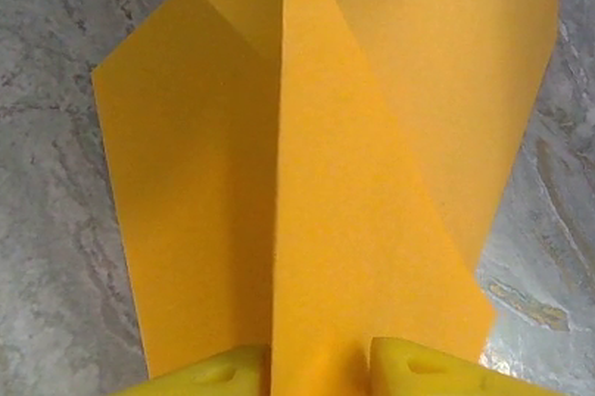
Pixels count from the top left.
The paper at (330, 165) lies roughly 3.4 centimeters from the fingertips.
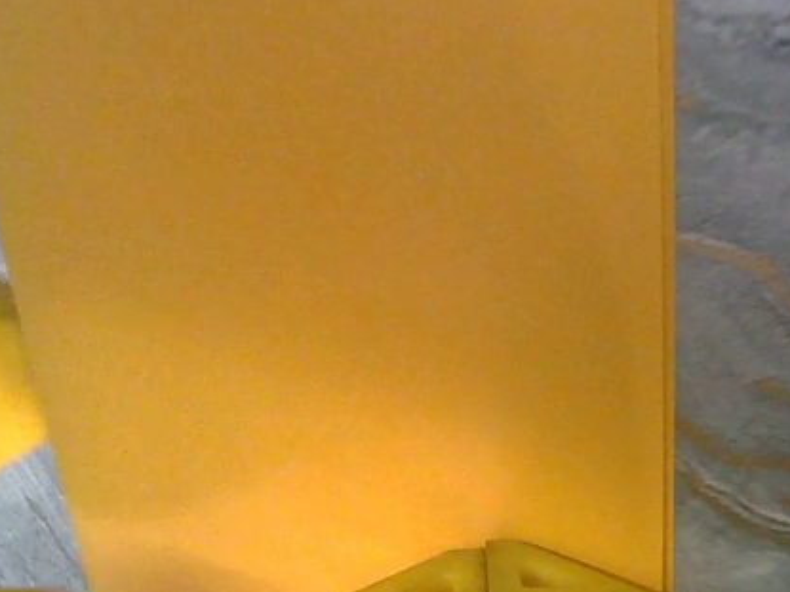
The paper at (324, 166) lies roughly 5.6 centimeters from the fingertips.
